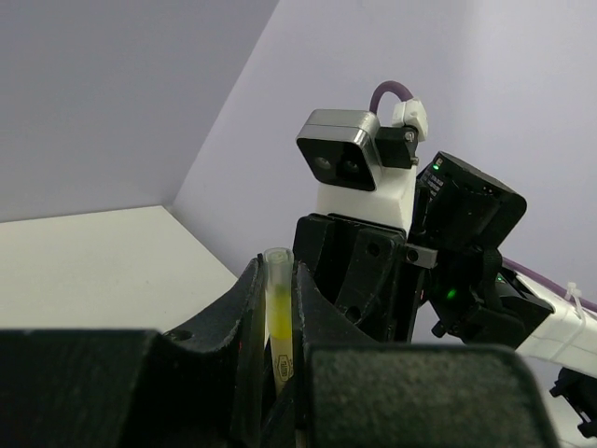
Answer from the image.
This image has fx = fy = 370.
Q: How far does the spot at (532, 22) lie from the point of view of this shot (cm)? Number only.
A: 59.6
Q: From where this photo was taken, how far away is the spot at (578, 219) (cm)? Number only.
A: 60.5
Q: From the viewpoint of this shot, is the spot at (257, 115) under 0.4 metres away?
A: no
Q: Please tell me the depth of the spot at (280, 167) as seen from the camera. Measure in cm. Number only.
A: 81.8
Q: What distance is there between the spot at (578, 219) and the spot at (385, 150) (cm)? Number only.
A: 59.3
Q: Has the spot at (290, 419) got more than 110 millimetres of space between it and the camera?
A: yes
